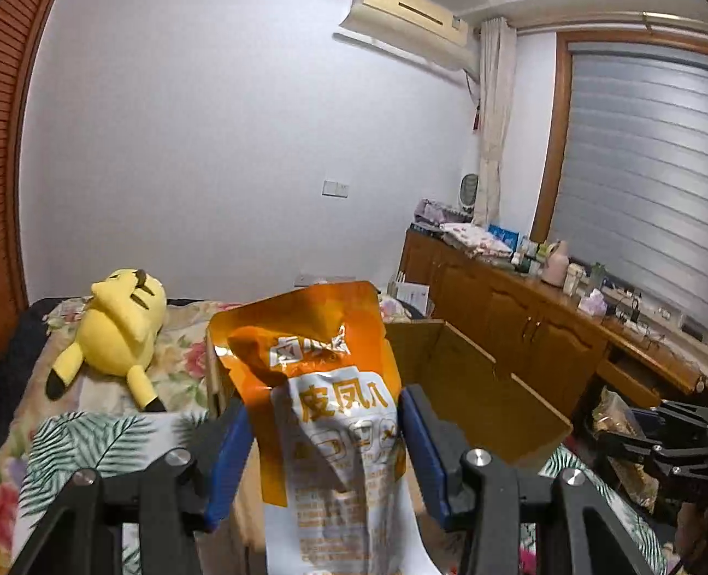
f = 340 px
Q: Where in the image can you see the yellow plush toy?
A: (122, 332)
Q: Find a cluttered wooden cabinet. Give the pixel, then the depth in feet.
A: (526, 310), 4.8 ft
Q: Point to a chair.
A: no chair in view
